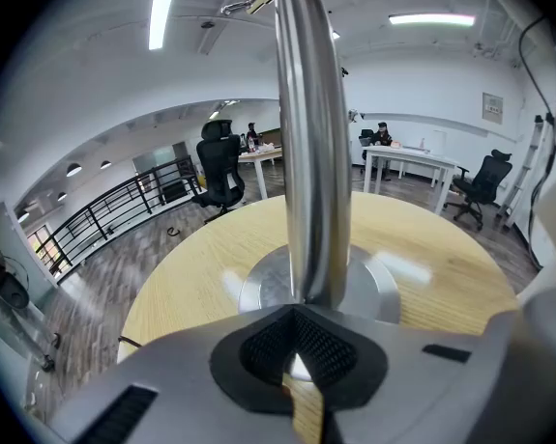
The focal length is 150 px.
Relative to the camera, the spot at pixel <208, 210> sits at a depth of 244cm.
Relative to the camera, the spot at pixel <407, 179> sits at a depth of 263cm.
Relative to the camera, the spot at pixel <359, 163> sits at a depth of 363cm.
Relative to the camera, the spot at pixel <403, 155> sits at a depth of 98cm.
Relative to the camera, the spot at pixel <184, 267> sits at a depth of 22cm.
